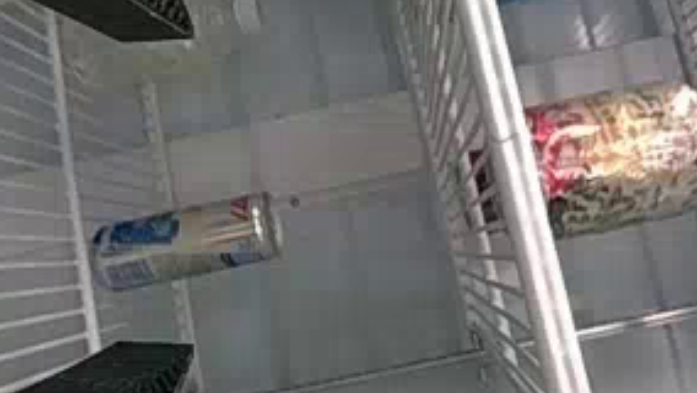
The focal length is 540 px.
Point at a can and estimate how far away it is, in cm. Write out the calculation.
Location: (207, 239)
Edges: (95, 262), (277, 224)
Size in pixels = √((277 − 95)² + (262 − 224)²) = 186 px
Real size ≈ 13.7 cm
Depth = focal length × real size ÷ size in pixels = 540 × 13.7 ÷ 186 = 39.8 cm
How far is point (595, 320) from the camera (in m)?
0.535
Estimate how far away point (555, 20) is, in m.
0.572
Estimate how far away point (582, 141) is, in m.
0.231
